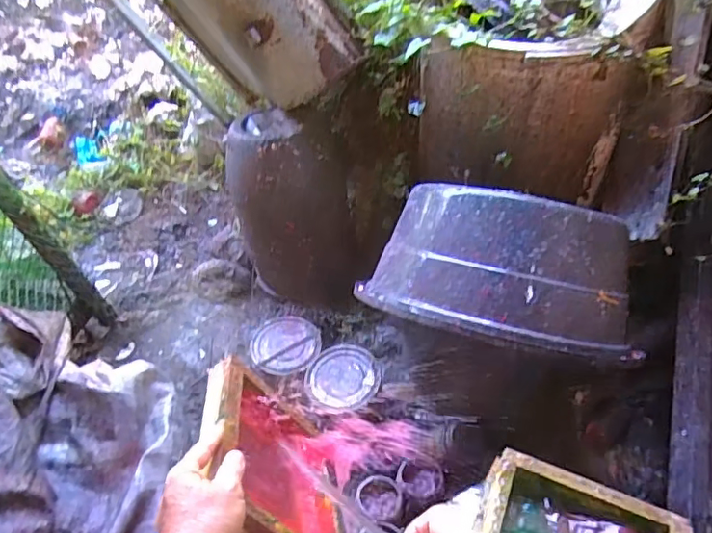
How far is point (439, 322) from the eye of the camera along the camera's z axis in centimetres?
94.9

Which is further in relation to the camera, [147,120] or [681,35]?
[147,120]

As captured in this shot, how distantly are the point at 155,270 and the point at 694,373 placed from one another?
1.543m

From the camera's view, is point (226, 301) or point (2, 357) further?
point (226, 301)

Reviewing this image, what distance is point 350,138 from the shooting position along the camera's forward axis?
5.757ft

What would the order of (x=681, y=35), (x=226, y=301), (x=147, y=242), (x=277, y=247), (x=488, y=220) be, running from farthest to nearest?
1. (x=147, y=242)
2. (x=226, y=301)
3. (x=277, y=247)
4. (x=681, y=35)
5. (x=488, y=220)

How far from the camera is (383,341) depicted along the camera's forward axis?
157.0 centimetres

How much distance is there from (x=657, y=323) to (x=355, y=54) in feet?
3.326

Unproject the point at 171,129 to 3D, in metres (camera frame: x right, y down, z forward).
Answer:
(-0.852, -0.632, 2.502)

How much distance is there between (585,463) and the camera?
4.293 feet

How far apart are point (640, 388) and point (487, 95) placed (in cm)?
82.2

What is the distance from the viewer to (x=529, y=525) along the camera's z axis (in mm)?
733

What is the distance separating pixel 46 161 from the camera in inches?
99.06

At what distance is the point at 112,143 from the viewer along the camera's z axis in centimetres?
239.7

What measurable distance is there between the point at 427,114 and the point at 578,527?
100.6 cm

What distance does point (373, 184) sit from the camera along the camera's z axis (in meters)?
1.746

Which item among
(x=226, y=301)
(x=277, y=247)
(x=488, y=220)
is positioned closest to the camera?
(x=488, y=220)

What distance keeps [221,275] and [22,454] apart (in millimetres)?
861

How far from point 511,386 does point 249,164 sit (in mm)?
829

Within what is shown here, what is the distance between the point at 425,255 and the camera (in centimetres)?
103.4

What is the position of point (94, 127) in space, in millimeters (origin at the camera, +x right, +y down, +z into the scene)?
(-1238, -661, 2548)

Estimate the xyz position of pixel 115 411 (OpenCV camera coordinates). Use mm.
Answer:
(-522, 314, 1168)

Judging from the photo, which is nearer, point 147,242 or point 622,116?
point 622,116
